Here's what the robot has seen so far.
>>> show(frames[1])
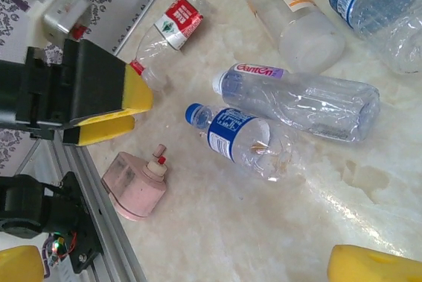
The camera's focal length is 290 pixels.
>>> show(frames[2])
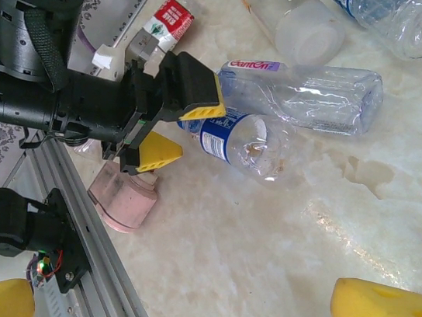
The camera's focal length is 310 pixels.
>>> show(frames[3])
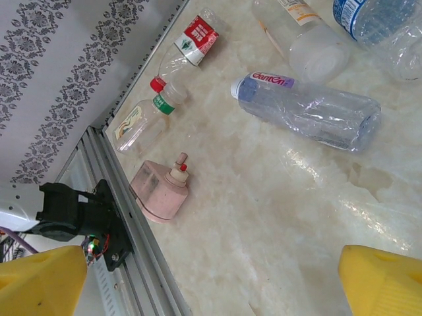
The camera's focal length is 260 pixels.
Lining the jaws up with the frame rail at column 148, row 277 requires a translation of 101 millimetres to the left and 280 millimetres down.
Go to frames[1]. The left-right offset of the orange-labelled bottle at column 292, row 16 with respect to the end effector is 114 millimetres to the right.
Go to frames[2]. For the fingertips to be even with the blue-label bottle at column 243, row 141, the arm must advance 207 millimetres.
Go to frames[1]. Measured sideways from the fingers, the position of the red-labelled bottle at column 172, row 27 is 16 millimetres to the left.
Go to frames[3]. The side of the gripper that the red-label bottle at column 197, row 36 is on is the left.
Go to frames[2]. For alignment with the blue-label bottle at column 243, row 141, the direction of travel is right.
